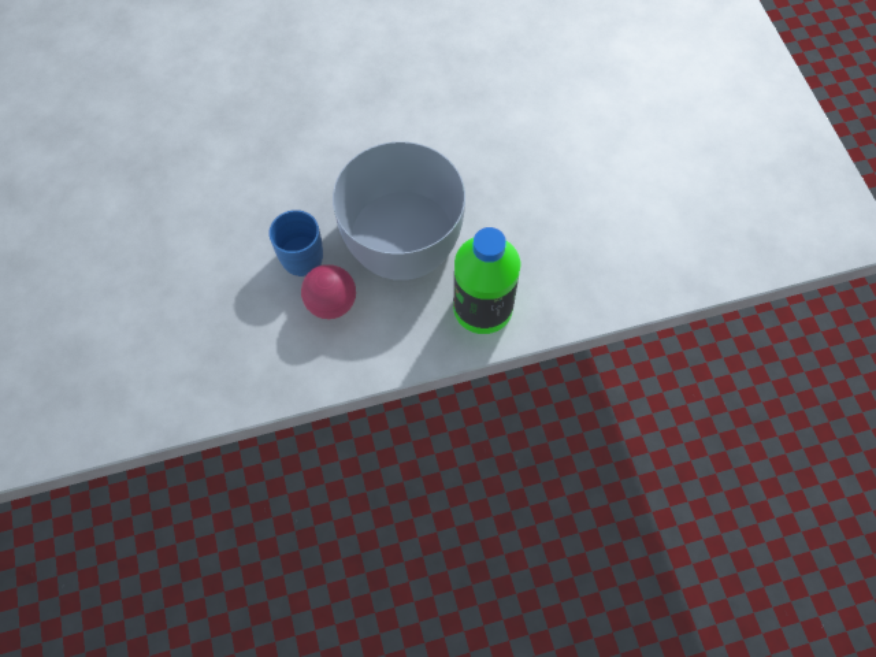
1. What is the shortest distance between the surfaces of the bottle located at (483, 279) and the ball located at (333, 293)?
10.1cm.
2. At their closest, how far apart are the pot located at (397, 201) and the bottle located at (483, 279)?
2.4cm.
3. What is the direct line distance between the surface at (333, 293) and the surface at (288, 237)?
11.1cm.
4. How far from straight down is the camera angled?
24°.
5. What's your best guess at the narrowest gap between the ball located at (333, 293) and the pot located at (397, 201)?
1.8cm.
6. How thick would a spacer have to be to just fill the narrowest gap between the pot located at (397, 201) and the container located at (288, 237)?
1.9cm.
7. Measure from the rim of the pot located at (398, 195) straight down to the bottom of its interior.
7.6cm.
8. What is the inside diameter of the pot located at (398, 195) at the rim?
13.3cm.
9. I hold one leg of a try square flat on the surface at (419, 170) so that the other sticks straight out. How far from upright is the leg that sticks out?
82°.
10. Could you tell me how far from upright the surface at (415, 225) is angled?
90°.
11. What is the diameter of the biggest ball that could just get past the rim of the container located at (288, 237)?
4.8cm.
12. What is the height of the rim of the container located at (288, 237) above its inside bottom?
4.8cm.
